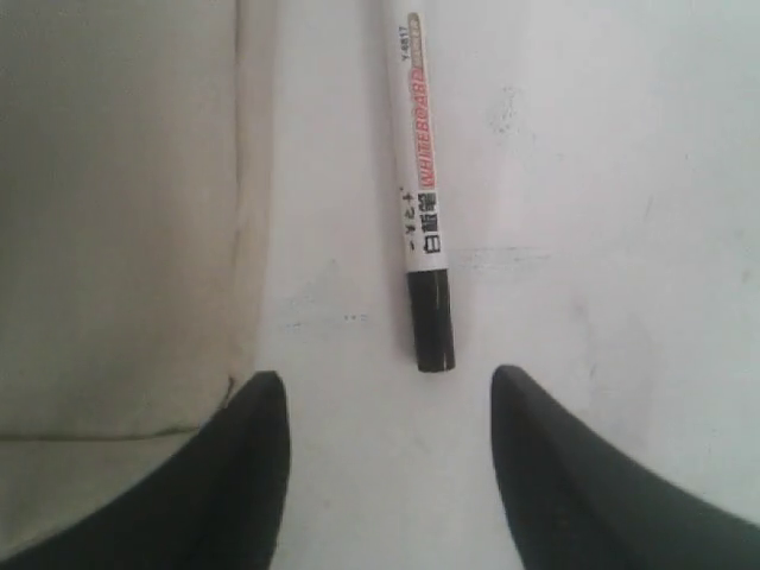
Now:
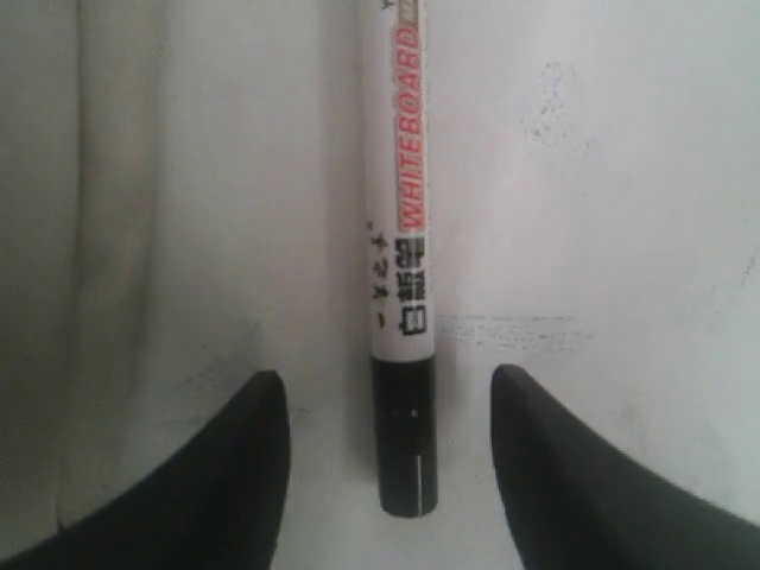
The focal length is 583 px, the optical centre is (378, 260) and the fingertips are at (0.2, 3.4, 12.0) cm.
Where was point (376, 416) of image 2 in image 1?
[412, 310]
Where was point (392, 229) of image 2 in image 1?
[415, 188]
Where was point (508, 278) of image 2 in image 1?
[491, 223]
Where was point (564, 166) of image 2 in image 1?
[520, 150]
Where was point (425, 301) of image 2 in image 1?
[438, 232]
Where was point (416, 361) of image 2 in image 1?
[435, 270]
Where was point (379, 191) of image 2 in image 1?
[405, 165]
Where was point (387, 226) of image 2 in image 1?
[412, 186]
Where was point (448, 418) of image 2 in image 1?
[458, 315]
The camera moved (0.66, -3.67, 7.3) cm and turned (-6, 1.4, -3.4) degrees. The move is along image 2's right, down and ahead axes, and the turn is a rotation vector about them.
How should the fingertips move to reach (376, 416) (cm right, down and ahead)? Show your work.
In image 1: (412, 310)
Lens distortion: small
Without the rotation = (412, 310) rotated by (6, -1.4, 3.4) degrees = (396, 250)
Shift in y = 250 - 416 = -166 px
Pixels from centre = 250 - 260 = -10 px
Depth = (focal length × move down - pixels from centre × move ahead) / shift = (583 × (-3.67) - (-10) × 7.3) / (-166) = (-2139.61 - (-73)) / (-166) = -2066.61 / (-166) = 12.4 cm
Right of the camera = (x - centre x) × depth / focal length = (376 - 378) × 12.4 / 583 = 0.0 cm
Down from the camera = (y - centre y) × depth / focal length = (416 - 260) × 12.4 / 583 = 3.3 cm
From the fingertips = (right, down, depth) - fingertips = (0.0, 3.3, 12.4) - (0.2, 3.4, 12.0) = (-0.2, -0.1, 0.4) cm
Between the fingers? yes
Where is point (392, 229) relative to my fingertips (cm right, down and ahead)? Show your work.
In image 1: (415, 188)
Lens distortion: small
Without the rotation = (415, 188) rotated by (6, -1.4, 3.4) degrees = (407, 127)
Shift in y = 127 - 229 = -102 px
Pixels from centre = 127 - 260 = -133 px
Depth = (focal length × move down - pixels from centre × move ahead) / shift = (583 × (-3.67) - (-133) × 7.3) / (-102) = (-2139.61 - (-970.9)) / (-102) = -1168.71 / (-102) = 11.5 cm
Right of the camera = (x - centre x) × depth / focal length = (392 - 378) × 11.5 / 583 = 0.3 cm
Down from the camera = (y - centre y) × depth / focal length = (229 - 260) × 11.5 / 583 = -0.6 cm
From the fingertips = (right, down, depth) - fingertips = (0.3, -0.6, 11.5) - (0.2, 3.4, 12.0) = (0.1, -4.0, -0.5) cm
Between the fingers? no
